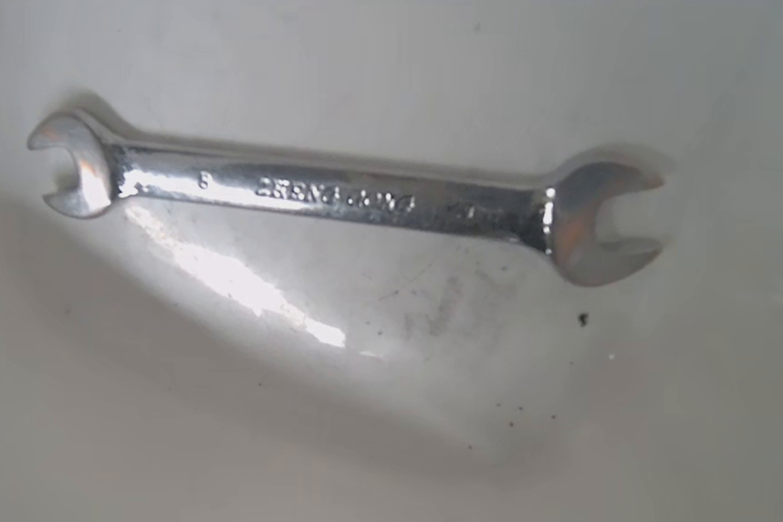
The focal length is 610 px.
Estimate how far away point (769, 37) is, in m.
0.101
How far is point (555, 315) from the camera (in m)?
0.128
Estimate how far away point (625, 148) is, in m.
0.110
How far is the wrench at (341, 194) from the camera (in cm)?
11.8
